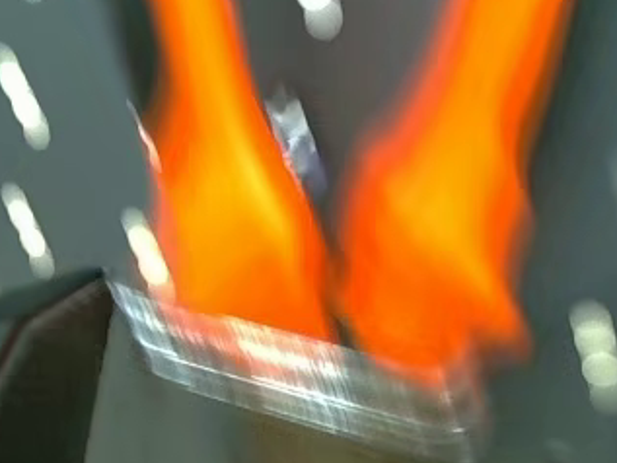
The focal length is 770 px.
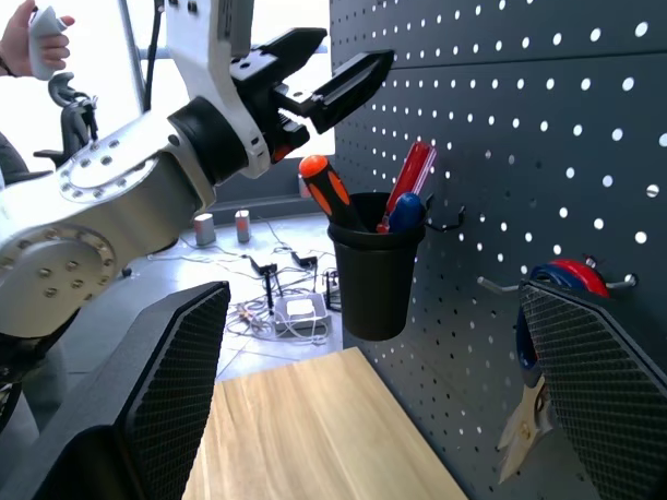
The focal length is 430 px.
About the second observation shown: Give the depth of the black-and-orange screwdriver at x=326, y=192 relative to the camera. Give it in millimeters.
310
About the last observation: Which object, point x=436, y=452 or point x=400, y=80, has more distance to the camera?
point x=436, y=452
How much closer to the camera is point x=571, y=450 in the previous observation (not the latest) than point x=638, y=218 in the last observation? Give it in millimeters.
96
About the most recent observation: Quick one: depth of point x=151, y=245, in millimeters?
221
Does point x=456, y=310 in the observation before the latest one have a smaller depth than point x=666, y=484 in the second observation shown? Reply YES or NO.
NO
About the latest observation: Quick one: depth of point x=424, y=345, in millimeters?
441
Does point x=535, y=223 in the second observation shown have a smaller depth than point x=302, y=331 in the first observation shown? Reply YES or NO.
NO
